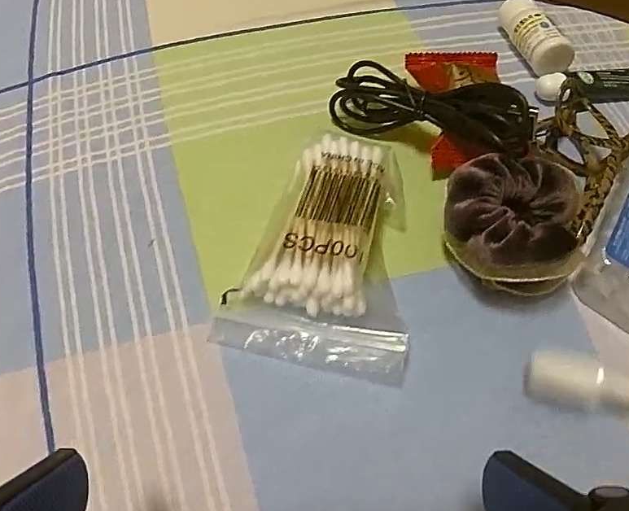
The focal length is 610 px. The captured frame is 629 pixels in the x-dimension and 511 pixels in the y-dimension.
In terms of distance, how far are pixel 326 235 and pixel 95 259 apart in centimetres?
10.0

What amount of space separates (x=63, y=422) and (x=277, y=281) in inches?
3.86

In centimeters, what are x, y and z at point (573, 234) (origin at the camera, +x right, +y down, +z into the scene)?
(10.1, -1.0, 22.2)

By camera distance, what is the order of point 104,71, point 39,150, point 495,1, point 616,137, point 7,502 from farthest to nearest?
point 495,1 > point 104,71 > point 39,150 > point 616,137 > point 7,502

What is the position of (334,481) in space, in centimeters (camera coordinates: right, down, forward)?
(0.7, 7.9, 20.3)

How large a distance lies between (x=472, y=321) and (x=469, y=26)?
192 millimetres

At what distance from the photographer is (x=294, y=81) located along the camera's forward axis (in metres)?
0.31

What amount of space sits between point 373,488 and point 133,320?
11.4 cm

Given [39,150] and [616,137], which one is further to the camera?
[39,150]

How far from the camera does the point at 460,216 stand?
0.23 m

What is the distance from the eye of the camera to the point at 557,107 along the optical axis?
27.7 cm

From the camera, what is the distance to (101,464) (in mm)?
204

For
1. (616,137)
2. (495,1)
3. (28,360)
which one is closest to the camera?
(28,360)

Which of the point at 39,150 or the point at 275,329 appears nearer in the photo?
the point at 275,329

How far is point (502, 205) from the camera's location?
231 millimetres

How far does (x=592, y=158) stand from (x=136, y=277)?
8.81 inches

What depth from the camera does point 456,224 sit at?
0.23 metres

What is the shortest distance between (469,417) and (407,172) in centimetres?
11.5

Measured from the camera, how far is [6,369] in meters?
0.22

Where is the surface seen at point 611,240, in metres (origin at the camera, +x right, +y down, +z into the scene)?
(0.120, -0.008, 0.224)

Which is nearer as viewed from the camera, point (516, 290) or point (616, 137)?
point (516, 290)

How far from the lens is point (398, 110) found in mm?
264

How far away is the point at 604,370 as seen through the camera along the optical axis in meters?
0.22
